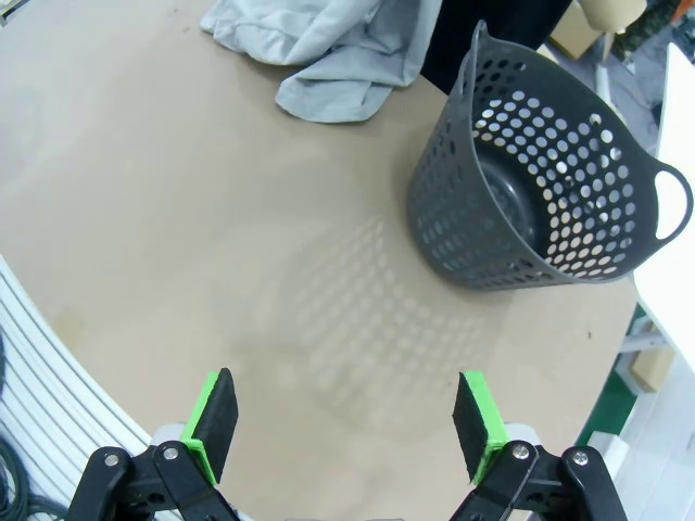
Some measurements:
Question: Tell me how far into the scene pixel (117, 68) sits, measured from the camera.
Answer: 17.2 inches

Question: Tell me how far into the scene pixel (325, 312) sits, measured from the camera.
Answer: 16.7 inches

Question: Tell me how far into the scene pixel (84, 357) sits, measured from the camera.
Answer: 14.1 inches

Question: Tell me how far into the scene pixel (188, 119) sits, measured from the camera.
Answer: 17.4 inches

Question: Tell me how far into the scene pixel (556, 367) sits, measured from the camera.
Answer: 18.5 inches

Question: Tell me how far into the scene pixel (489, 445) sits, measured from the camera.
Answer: 3.5 inches

